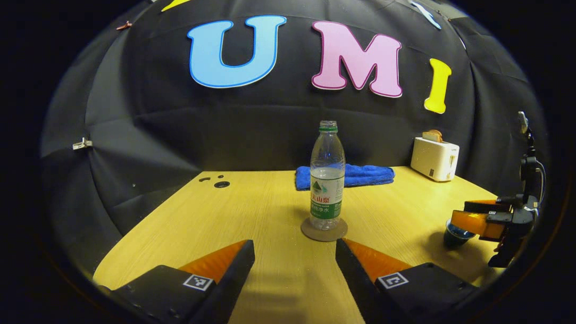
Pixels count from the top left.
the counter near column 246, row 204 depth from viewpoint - 16.3 inches
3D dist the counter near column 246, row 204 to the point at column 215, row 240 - 6.1 inches
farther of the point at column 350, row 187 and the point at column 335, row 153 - The point at column 350, row 187
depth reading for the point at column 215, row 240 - 10.7 inches
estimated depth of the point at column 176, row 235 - 10.4 inches
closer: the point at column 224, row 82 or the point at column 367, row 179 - The point at column 224, row 82
